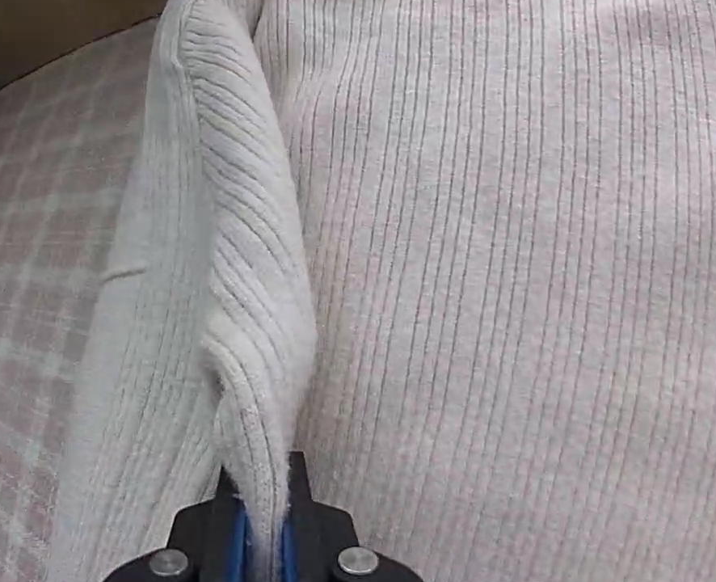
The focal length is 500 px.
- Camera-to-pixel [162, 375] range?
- 5.4in
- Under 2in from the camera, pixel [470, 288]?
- nope
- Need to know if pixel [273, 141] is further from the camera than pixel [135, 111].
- nope
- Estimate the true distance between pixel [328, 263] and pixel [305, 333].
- 1.1in
